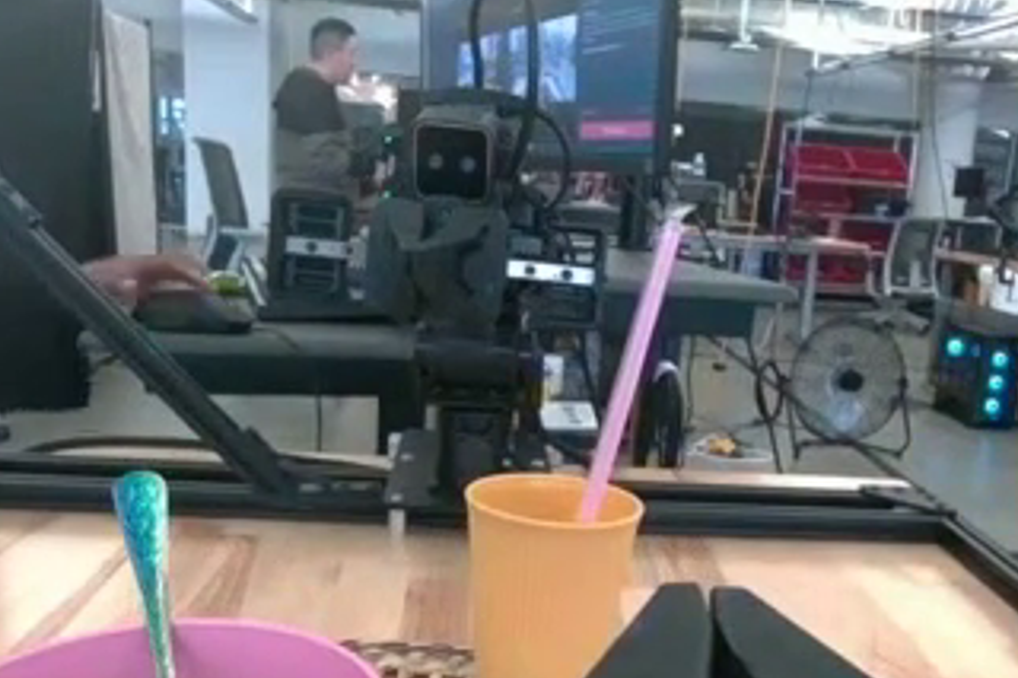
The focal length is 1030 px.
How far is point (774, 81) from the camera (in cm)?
539.7
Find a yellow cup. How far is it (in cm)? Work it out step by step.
Location: (548, 561)
Opposite edges: (472, 604), (618, 604)
Size in the image = 618 - 472 = 146 px
Physical size ~ 6.6 cm
Distance from the camera = focal length * physical size / size in the image = 1030 * 6.6 / 146 = 46.6 cm
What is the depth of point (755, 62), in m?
5.437
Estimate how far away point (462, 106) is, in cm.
61.6
